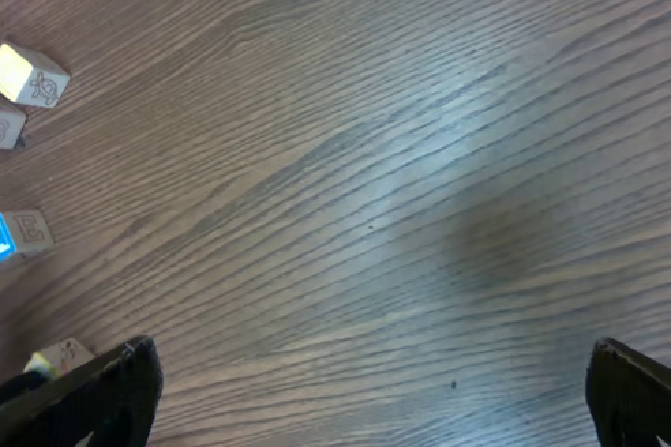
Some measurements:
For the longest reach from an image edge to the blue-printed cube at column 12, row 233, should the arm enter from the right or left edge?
Right.
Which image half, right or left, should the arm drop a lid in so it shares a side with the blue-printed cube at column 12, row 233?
Left.
